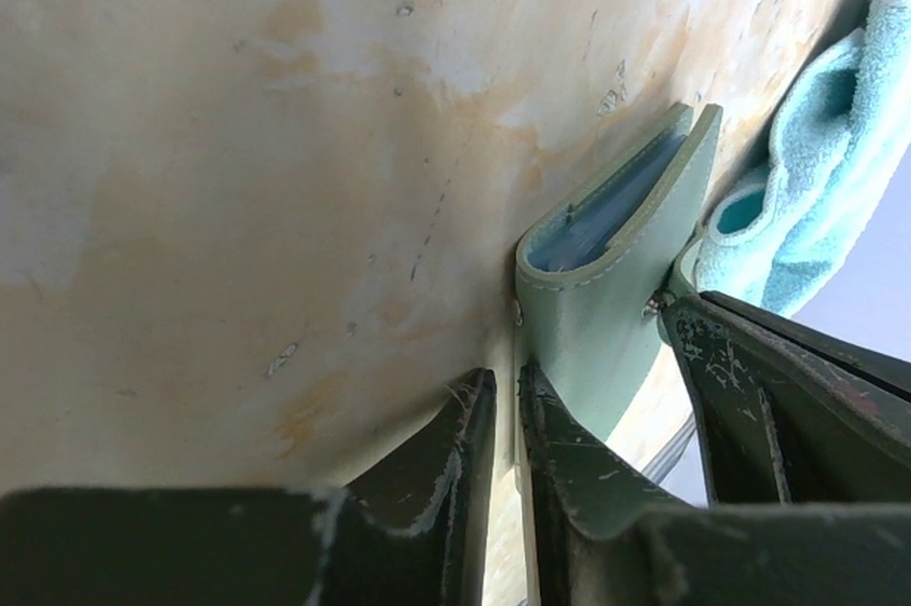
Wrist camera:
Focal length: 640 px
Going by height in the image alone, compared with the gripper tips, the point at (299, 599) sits lower.
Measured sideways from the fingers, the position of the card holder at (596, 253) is 2.2 cm right.
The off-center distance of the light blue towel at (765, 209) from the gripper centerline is 10.3 cm right.
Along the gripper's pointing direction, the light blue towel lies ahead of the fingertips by 10.4 cm.
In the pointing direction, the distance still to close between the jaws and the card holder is 1.9 cm.
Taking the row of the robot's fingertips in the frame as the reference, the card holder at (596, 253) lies above it.
